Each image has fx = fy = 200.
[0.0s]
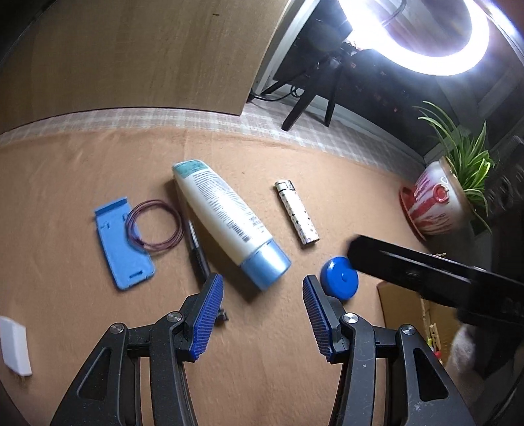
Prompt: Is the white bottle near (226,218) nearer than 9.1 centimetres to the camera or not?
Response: no

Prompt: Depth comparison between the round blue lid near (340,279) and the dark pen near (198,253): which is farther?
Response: round blue lid

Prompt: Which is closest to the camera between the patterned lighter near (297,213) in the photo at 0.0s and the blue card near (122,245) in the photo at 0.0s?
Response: blue card

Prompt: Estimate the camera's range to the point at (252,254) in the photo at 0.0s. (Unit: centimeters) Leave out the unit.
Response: 15.7

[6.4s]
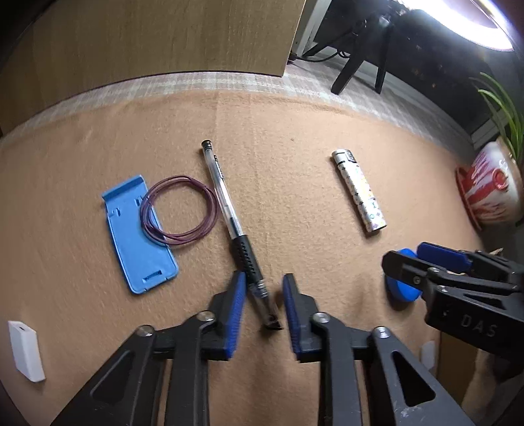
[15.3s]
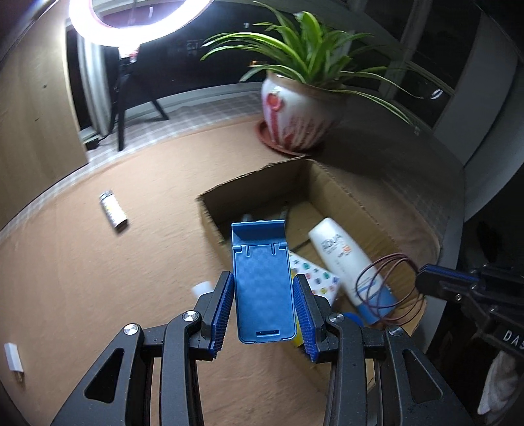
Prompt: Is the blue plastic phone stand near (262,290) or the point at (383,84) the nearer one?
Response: blue plastic phone stand near (262,290)

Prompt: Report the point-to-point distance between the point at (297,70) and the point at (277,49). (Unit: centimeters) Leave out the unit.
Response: 5.1

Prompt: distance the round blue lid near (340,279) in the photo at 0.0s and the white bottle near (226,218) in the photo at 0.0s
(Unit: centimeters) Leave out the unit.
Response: 13.4

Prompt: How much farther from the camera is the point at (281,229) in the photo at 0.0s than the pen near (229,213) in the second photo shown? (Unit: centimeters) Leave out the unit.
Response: 8.2

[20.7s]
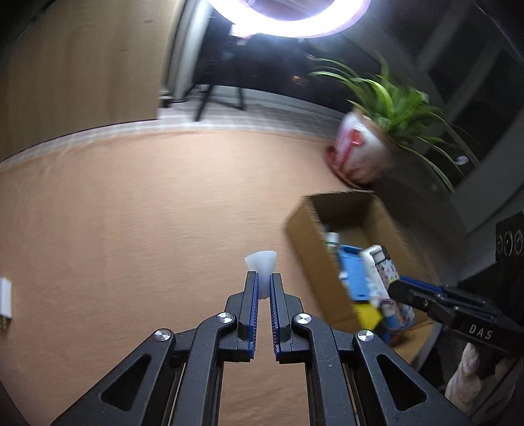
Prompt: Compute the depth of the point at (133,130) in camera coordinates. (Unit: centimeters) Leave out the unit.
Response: 30.1

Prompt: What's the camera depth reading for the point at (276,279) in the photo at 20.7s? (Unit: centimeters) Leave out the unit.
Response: 11.1

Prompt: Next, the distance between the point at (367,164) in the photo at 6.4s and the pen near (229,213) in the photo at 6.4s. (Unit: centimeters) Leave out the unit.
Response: 15.4

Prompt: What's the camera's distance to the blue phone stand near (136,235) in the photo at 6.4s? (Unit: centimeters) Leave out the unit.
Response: 11.5

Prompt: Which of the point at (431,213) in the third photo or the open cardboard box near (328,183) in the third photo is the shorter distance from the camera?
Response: open cardboard box near (328,183) in the third photo

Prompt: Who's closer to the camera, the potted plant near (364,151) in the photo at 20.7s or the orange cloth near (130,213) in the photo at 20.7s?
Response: orange cloth

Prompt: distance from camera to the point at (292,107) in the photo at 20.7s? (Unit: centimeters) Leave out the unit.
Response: 59.1

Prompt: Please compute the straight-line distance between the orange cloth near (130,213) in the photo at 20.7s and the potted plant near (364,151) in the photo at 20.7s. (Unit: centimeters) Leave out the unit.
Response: 39.9

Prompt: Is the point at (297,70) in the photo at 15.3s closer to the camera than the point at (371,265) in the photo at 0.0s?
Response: no

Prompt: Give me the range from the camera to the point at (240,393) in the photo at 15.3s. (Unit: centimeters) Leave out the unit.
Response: 14.4

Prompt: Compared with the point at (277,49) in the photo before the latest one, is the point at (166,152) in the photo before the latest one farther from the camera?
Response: yes

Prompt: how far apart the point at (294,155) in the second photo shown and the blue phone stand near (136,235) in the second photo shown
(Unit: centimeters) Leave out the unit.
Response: 14.0

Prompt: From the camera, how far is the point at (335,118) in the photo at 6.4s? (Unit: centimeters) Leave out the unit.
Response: 21.0

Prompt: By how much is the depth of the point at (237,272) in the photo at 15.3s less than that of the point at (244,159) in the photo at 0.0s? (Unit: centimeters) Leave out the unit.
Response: 12.5

